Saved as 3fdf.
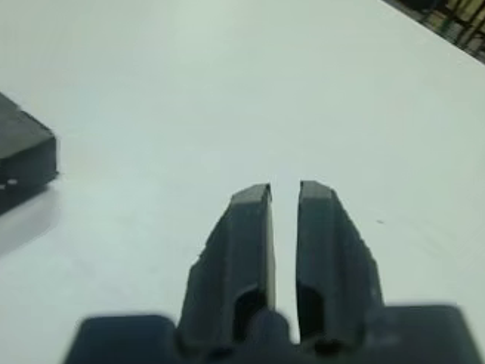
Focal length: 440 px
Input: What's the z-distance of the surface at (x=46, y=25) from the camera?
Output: The distance from the camera to the surface at (x=46, y=25) is 11.5 inches.
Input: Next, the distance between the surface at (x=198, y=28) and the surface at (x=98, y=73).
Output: The distance of the surface at (x=198, y=28) from the surface at (x=98, y=73) is about 4.4 inches.
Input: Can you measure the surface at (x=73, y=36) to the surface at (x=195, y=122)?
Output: The actual distance between the surface at (x=73, y=36) and the surface at (x=195, y=122) is close to 3.9 inches.
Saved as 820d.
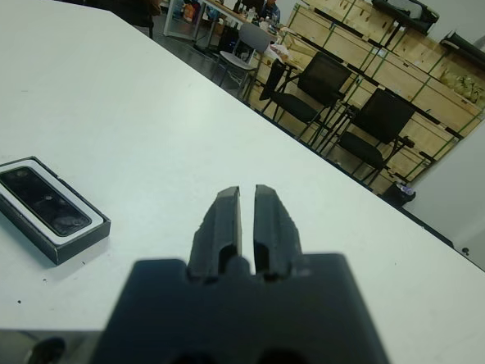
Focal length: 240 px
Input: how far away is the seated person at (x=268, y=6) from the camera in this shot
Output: From the lens, the seated person at (x=268, y=6) is about 126.9 inches away.
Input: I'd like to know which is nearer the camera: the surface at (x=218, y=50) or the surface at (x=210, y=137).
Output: Between the surface at (x=218, y=50) and the surface at (x=210, y=137), the one that comes first in depth is the surface at (x=210, y=137).
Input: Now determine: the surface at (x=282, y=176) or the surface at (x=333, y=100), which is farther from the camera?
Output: Of the two, the surface at (x=282, y=176) and the surface at (x=333, y=100), the farther is the surface at (x=333, y=100).
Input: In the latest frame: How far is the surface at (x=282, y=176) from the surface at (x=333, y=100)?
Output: The actual distance between the surface at (x=282, y=176) and the surface at (x=333, y=100) is close to 82.0 inches.
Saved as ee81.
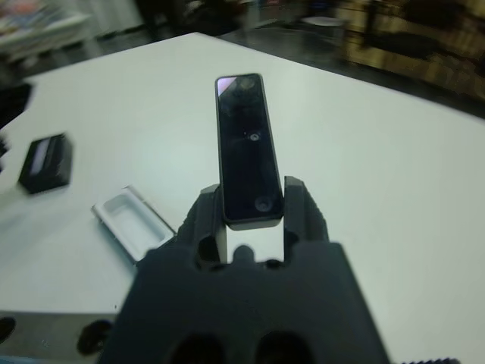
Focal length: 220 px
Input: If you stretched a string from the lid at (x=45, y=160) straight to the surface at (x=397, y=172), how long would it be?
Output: The distance from the lid at (x=45, y=160) to the surface at (x=397, y=172) is 19.9 inches.
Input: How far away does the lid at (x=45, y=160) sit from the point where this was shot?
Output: Relative to the camera, the lid at (x=45, y=160) sits at a depth of 12.8 inches.
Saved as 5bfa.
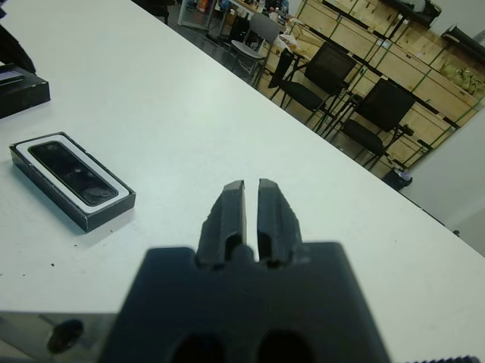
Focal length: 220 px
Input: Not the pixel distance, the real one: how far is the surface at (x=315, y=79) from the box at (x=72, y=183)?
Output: The distance of the surface at (x=315, y=79) from the box at (x=72, y=183) is about 97.7 inches.
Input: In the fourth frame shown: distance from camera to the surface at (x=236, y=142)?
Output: From where the picture was taken, the surface at (x=236, y=142) is about 16.1 inches away.
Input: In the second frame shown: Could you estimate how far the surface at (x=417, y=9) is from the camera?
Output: The depth of the surface at (x=417, y=9) is 78.7 inches.
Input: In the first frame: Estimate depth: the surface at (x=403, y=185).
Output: The depth of the surface at (x=403, y=185) is 11.4 inches.
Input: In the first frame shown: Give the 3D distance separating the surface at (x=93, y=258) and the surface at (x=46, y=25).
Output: The segment joining the surface at (x=93, y=258) and the surface at (x=46, y=25) has a length of 7.0 inches.
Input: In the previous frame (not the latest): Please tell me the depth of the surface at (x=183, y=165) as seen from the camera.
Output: Relative to the camera, the surface at (x=183, y=165) sits at a depth of 13.4 inches.
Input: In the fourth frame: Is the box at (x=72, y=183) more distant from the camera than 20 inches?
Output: No.
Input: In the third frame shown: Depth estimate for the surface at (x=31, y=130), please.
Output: In camera coordinates, the surface at (x=31, y=130) has a depth of 16.6 inches.
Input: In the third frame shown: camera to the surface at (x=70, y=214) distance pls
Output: From the look of it, the surface at (x=70, y=214) is 11.0 inches from the camera.
